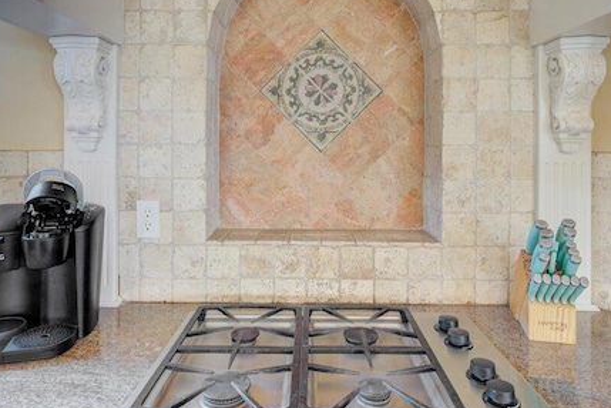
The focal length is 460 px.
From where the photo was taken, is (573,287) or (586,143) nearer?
(573,287)

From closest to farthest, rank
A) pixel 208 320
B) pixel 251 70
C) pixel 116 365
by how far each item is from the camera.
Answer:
pixel 116 365 < pixel 208 320 < pixel 251 70

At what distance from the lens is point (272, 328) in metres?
1.20

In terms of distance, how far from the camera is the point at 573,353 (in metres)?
1.12

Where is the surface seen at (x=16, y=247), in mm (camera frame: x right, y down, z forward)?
(-665, 98, 1074)

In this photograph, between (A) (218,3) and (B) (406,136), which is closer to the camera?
(A) (218,3)

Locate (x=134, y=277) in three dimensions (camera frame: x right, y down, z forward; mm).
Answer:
(-530, 224, 1454)

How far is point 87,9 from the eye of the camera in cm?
119

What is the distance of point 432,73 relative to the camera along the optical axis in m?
1.54

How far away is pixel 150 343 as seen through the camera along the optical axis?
1.17 m

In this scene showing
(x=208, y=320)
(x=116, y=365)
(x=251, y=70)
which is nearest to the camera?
(x=116, y=365)

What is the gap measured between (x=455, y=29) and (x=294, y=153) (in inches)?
26.6

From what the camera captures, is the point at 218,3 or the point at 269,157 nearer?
the point at 218,3

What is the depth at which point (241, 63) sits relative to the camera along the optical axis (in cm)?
164

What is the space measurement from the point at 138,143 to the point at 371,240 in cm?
79

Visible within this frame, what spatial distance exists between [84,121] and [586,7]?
138 centimetres

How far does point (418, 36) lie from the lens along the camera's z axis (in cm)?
163

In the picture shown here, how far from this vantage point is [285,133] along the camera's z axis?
5.47 feet

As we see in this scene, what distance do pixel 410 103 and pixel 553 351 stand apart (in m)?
0.91

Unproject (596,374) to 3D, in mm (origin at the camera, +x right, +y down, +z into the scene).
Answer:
(624, 363, 1022)

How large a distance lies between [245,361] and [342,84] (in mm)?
1008

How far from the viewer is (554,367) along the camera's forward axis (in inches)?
41.5

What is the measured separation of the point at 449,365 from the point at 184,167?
928 millimetres
